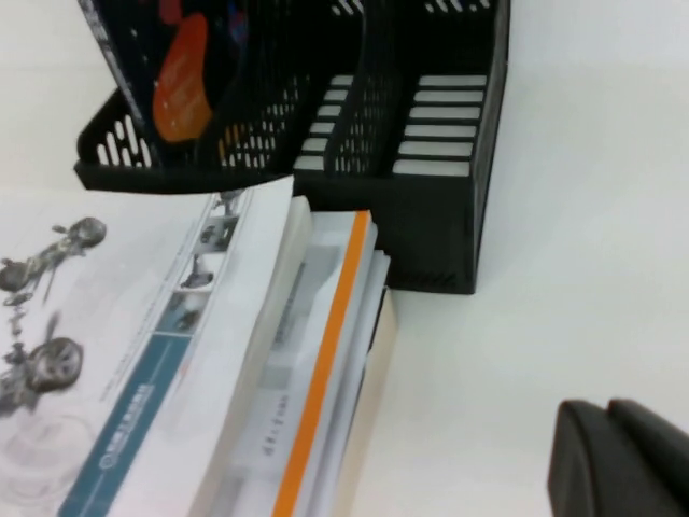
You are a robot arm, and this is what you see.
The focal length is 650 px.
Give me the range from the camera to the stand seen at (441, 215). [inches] 14.5in
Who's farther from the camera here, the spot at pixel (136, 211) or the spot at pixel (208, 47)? the spot at pixel (208, 47)
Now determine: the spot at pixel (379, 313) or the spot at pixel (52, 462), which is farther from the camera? the spot at pixel (379, 313)
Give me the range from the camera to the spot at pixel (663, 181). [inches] 18.1in
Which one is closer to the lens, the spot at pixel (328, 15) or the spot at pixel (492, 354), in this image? the spot at pixel (492, 354)
